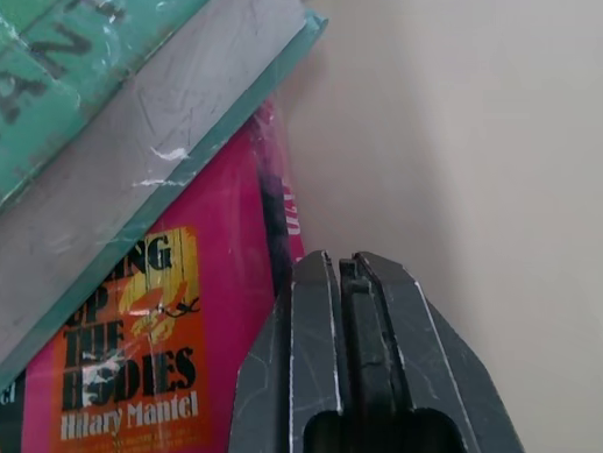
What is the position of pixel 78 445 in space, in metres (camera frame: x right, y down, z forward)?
(-0.052, 0.051, 0.106)

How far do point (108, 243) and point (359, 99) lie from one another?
0.08 meters

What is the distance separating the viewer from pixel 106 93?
8.8 cm

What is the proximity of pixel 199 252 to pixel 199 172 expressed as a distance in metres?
0.02

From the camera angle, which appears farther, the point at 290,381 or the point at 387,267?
the point at 387,267

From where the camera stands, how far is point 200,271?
0.10m

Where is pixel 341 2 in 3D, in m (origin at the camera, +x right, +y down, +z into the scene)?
(0.013, -0.071, 0.145)

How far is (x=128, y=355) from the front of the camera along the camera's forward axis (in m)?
0.10

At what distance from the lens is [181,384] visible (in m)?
0.10

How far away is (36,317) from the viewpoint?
9.9cm

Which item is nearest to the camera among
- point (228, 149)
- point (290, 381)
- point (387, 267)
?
point (290, 381)

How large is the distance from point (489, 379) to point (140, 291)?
2.98 inches

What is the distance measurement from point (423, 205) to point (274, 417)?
0.259 ft

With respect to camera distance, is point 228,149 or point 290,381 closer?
point 290,381

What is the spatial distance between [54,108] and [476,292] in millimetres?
103

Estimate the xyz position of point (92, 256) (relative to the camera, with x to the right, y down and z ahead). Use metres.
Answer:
(-0.048, 0.007, 0.104)

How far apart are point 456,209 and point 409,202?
12mm

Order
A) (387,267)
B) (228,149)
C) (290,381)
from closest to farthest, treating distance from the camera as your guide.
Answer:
(290,381) < (387,267) < (228,149)

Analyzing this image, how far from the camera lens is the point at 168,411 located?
96 millimetres

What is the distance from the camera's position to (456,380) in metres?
0.06

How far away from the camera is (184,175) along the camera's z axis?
10.5 cm

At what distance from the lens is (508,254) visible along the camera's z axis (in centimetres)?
11.6
